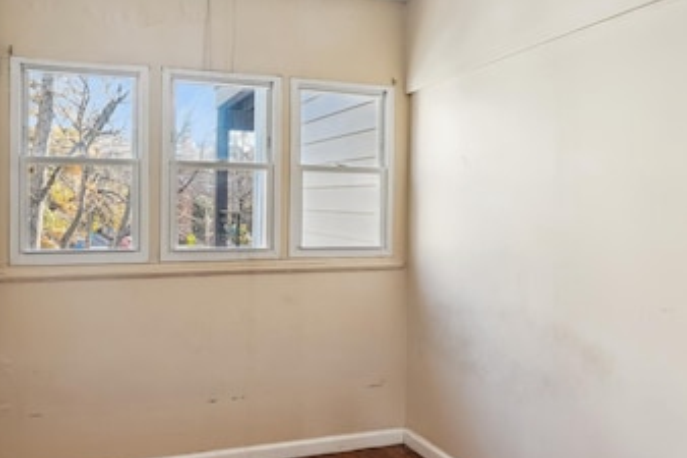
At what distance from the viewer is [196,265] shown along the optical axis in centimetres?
294

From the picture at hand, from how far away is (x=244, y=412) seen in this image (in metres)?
3.08

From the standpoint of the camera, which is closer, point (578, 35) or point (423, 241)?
point (578, 35)

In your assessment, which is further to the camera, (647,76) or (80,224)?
(80,224)

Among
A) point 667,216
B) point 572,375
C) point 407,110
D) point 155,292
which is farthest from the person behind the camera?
point 407,110

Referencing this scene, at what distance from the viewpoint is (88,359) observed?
2733mm

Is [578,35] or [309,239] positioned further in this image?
[309,239]

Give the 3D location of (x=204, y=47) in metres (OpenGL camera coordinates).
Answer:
(-0.76, 0.98, -2.93)

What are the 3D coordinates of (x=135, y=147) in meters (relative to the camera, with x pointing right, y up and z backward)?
(-1.11, 0.43, -2.84)

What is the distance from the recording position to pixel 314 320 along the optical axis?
3.24 metres

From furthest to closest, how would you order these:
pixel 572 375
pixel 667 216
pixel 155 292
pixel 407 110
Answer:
pixel 407 110
pixel 155 292
pixel 572 375
pixel 667 216

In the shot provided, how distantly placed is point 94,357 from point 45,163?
3.30 ft

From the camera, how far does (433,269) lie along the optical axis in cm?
324

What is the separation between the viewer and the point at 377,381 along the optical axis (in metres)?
3.42

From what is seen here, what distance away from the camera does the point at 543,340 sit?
8.24 ft

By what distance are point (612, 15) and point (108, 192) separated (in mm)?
2363

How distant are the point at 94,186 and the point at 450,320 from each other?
200 centimetres

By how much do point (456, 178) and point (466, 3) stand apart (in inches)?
34.9

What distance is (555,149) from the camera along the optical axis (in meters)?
2.44

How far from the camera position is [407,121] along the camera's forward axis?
3.44 meters

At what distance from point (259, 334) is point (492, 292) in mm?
1239

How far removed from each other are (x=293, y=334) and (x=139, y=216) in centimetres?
108

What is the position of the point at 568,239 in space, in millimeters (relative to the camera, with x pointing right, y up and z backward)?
(882, -35, -2394)
